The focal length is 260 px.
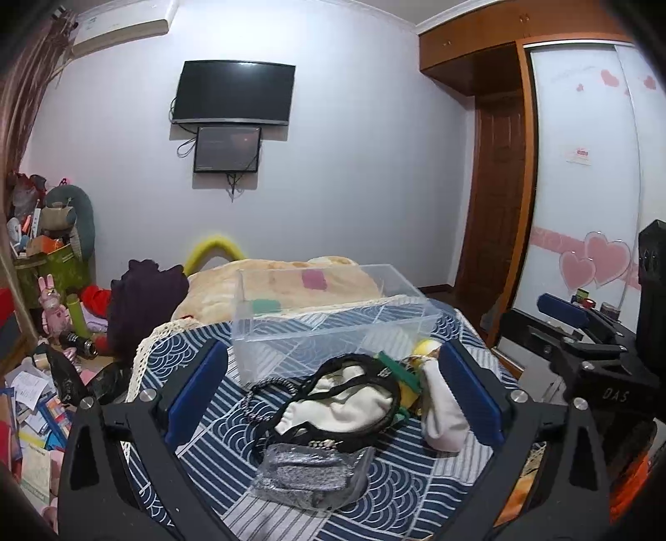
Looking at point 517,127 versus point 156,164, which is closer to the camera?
point 156,164

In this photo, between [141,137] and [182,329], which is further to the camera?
[141,137]

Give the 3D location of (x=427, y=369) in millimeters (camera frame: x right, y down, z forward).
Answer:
(97, 104, 238)

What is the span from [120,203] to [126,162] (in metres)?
0.265

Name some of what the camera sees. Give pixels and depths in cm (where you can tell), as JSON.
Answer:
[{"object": "blue-and-white patterned cloth", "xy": [217, 454], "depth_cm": 18.2}, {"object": "silver glittery pouch", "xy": [308, 470], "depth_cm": 15.5}, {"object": "cream cloth", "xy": [341, 411], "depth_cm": 21.3}, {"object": "clear plastic box", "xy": [329, 320]}]

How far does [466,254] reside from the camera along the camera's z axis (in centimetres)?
221.9

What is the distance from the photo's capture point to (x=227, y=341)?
0.333 m

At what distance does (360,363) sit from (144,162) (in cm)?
168.2

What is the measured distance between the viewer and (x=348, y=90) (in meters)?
1.506

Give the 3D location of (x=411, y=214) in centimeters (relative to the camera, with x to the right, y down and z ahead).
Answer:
(64.7, -45.6, 204.6)

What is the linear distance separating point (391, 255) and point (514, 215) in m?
1.119

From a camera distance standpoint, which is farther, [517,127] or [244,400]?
[517,127]

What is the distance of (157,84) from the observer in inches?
39.26

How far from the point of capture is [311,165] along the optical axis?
5.256 feet

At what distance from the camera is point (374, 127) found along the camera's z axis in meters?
1.672

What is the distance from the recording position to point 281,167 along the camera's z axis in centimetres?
153.2

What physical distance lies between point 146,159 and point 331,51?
1454 millimetres

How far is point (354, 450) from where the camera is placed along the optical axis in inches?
7.23
